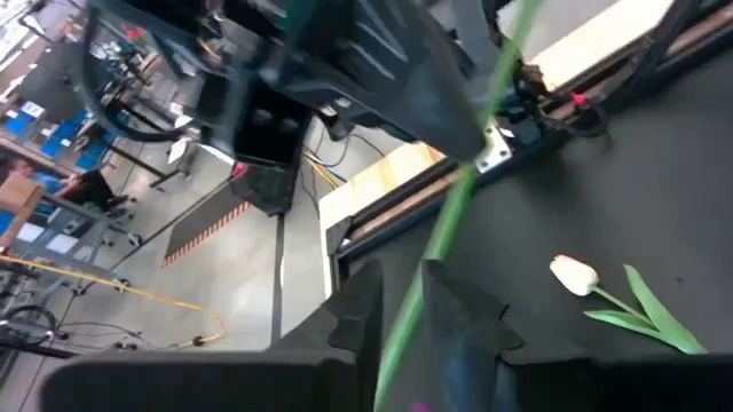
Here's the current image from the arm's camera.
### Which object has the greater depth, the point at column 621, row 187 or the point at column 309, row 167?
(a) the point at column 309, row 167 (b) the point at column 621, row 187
a

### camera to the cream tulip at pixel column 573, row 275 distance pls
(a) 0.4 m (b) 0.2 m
a

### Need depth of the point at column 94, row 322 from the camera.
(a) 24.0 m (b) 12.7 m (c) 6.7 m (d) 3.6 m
d

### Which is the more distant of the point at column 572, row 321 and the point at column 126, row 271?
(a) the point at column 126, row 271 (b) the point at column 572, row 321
a

